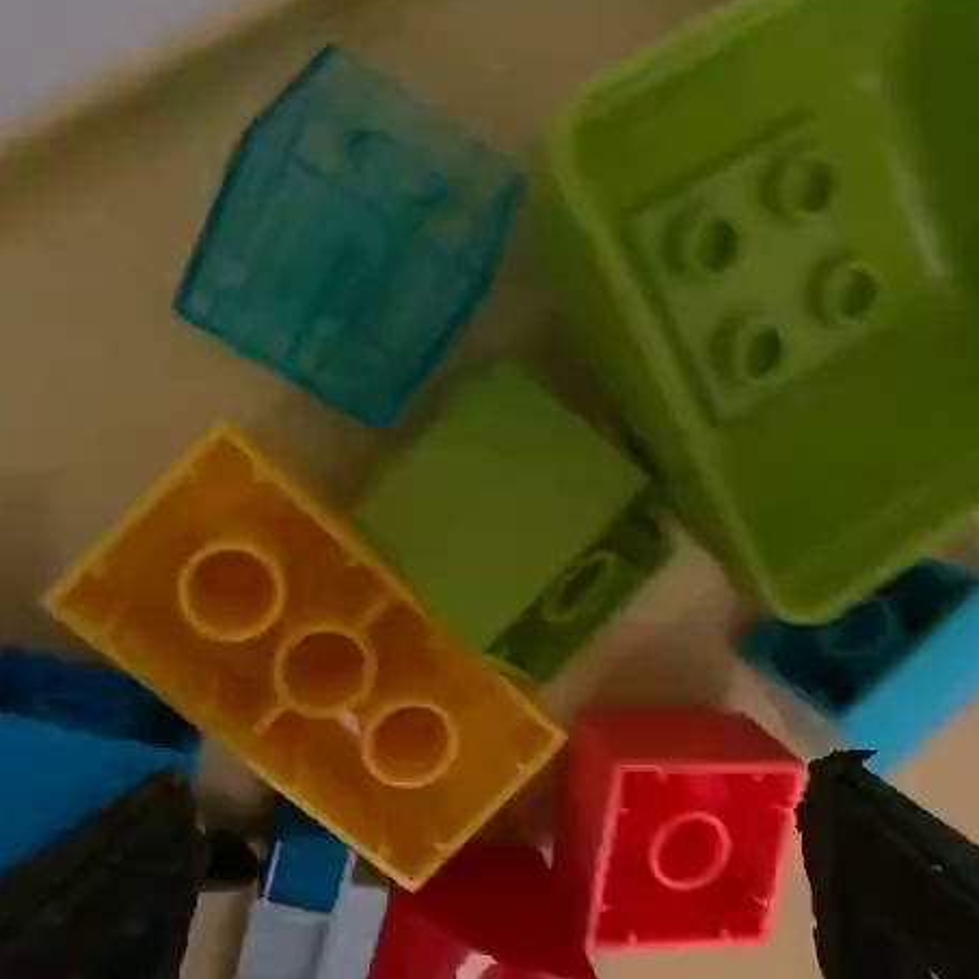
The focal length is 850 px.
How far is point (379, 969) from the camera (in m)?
0.129
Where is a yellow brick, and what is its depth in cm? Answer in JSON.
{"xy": [310, 653], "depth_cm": 11.8}
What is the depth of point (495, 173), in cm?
11.8
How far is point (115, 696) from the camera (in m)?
0.120
